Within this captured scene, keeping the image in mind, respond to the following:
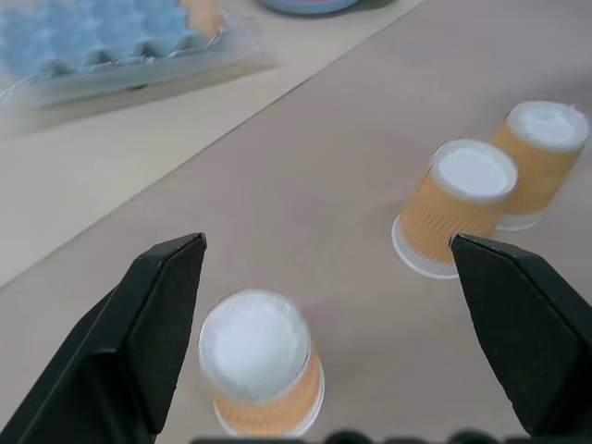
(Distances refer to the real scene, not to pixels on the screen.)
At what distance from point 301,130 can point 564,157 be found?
22.1 cm

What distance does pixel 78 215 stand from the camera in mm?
307

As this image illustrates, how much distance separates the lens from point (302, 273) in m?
0.271

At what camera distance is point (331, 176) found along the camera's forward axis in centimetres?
33.0

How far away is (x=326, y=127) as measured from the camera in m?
0.370

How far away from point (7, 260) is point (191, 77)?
266 mm

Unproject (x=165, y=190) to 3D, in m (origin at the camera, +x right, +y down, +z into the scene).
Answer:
(-0.116, -0.029, 0.323)

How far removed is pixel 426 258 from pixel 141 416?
9.52 inches

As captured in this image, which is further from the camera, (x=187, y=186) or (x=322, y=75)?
(x=322, y=75)

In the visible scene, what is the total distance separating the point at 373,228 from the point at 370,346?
0.317 ft

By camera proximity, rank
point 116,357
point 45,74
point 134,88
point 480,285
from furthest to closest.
point 134,88, point 45,74, point 480,285, point 116,357

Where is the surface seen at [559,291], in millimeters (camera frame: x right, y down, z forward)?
(48, 13, 66)

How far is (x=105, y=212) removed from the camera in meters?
0.309

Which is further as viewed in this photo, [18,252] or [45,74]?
[45,74]

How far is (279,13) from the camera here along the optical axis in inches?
20.11

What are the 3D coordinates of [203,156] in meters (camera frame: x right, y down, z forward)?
(-0.088, -0.062, 0.347)

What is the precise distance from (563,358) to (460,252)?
0.040m

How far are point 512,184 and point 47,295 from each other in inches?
12.65

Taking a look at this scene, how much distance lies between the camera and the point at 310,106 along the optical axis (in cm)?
39.0

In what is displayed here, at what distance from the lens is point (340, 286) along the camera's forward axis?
264mm

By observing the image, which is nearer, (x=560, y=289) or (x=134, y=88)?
(x=560, y=289)

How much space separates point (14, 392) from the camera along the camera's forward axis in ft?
0.729

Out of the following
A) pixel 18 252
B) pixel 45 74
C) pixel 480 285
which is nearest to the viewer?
pixel 480 285
